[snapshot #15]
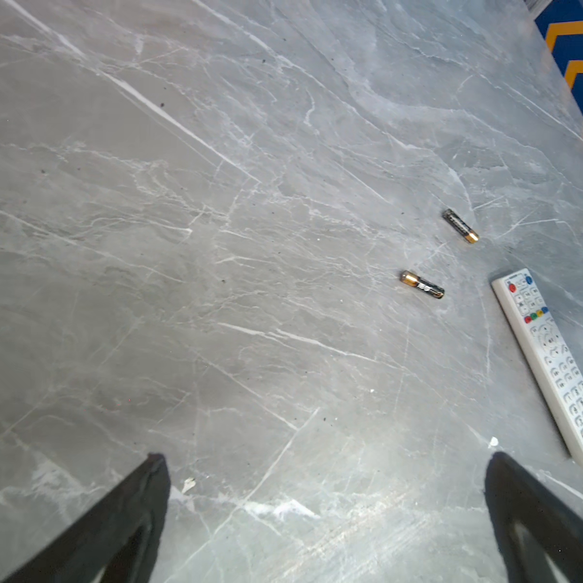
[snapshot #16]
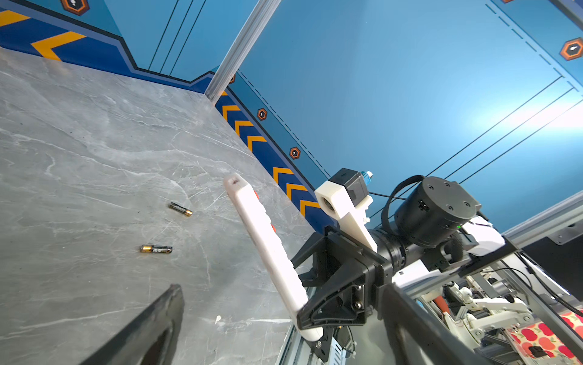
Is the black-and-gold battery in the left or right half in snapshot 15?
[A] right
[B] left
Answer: A
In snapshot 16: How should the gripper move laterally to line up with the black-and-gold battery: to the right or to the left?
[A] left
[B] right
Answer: A
